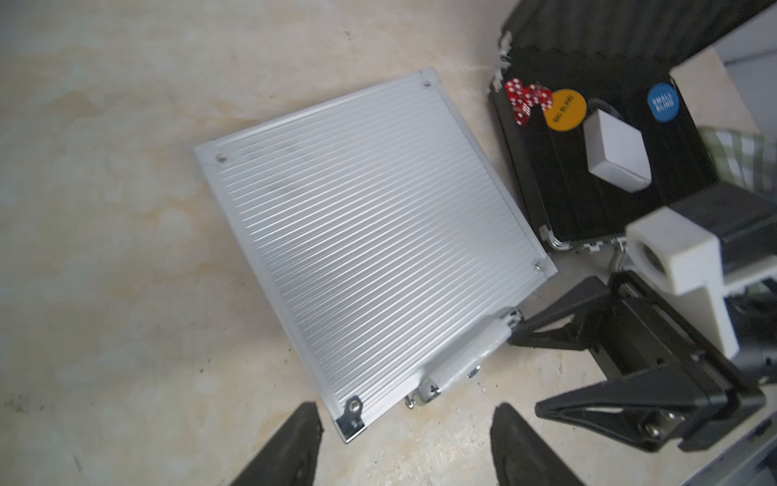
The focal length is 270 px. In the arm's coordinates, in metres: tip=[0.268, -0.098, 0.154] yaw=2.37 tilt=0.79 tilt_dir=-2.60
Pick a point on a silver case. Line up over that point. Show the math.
Silver case: at (369, 235)
Where the gripper would land: (365, 383)
Error right in the picture: about -0.001 m
Error up in the picture: about 0.090 m
Picture right, in the arm's axes = (cos(yaw), sin(yaw)) = (cos(2.37), sin(2.37)) = (-0.717, 0.697)
Picture up, in the arm's axes = (-sin(yaw), cos(yaw)) = (-0.697, -0.717)
Move = error right * picture right + error up * picture up = -0.001 * (-0.717, 0.697) + 0.090 * (-0.697, -0.717) = (-0.062, -0.065) m
Goal = tip + move = (0.268, -0.098) + (-0.062, -0.065) = (0.206, -0.163) m
Length of the move = sqrt((-0.062)^2 + (-0.065)^2) = 0.090 m
Lined up to begin with (within 0.02 m)? 0.090 >= 0.02, so no
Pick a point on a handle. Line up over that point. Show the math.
Handle: at (466, 357)
Where the gripper would land: (365, 383)
Error right in the picture: about 0.066 m
Error up in the picture: about 0.013 m
Picture right, in the arm's axes = (cos(yaw), sin(yaw)) = (cos(2.37), sin(2.37)) = (-0.717, 0.697)
Picture up, in the arm's axes = (-sin(yaw), cos(yaw)) = (-0.697, -0.717)
Move = error right * picture right + error up * picture up = 0.066 * (-0.717, 0.697) + 0.013 * (-0.697, -0.717) = (-0.056, 0.037) m
Goal = tip + move = (0.268, -0.098) + (-0.056, 0.037) = (0.212, -0.061) m
Length of the move = sqrt((-0.056)^2 + 0.037^2) = 0.067 m
Lined up to begin with (within 0.02 m)? 0.067 >= 0.02, so no
